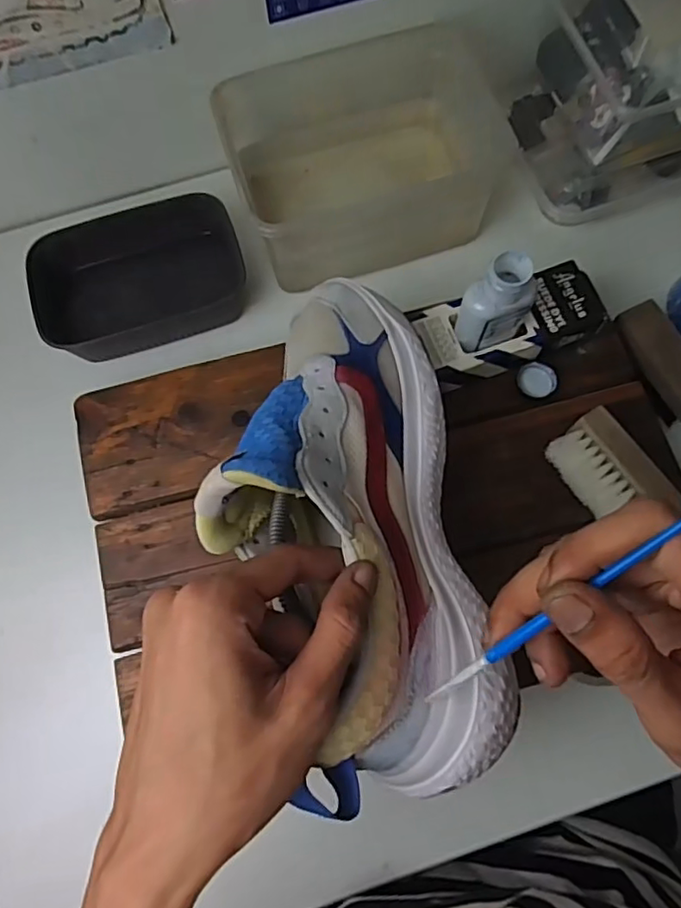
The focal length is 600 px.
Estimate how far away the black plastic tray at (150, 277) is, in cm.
51.2
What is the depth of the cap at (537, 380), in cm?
44.0
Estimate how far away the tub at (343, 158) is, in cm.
50.7
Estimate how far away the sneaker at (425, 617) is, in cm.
29.8
